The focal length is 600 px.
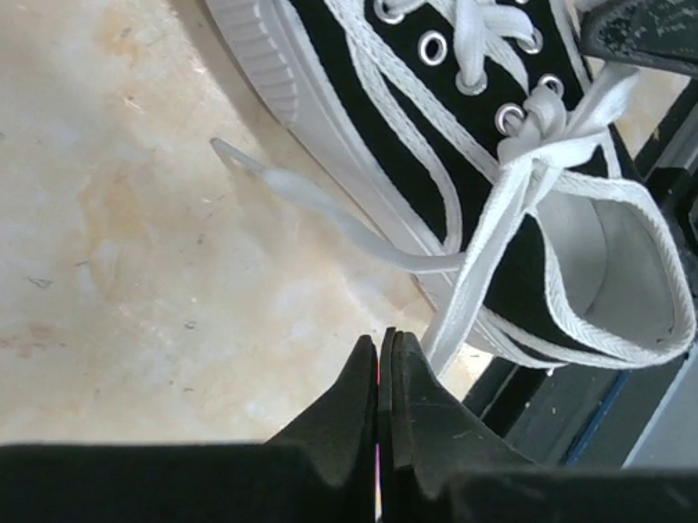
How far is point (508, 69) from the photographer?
16.9 cm

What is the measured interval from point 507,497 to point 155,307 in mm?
178

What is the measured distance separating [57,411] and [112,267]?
0.047m

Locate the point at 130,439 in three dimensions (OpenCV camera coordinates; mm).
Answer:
(-71, 59, 201)

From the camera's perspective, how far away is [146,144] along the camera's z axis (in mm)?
183

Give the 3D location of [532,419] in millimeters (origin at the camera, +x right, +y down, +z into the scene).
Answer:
(100, 86, 317)

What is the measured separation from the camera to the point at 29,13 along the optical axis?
16.0 cm

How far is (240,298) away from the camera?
210mm

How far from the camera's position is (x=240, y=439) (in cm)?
22.3

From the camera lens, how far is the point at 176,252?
0.195m

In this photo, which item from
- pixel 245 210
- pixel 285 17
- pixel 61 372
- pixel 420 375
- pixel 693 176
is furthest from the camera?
pixel 693 176

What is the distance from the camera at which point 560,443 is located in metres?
0.335

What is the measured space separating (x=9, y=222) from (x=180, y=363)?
2.66 inches

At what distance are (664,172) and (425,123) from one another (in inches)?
9.34

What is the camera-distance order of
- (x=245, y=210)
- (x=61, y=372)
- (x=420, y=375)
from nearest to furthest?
(x=420, y=375) < (x=61, y=372) < (x=245, y=210)

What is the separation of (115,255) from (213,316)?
39mm

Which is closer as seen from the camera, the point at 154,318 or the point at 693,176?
the point at 154,318

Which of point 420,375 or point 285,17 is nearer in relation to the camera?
point 420,375

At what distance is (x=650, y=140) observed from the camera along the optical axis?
328 millimetres

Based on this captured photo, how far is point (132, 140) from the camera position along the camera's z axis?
181 mm

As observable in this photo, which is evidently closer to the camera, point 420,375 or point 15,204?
point 420,375

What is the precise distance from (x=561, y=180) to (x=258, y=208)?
3.92 inches

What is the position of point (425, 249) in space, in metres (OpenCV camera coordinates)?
(0.025, -0.004, 0.191)
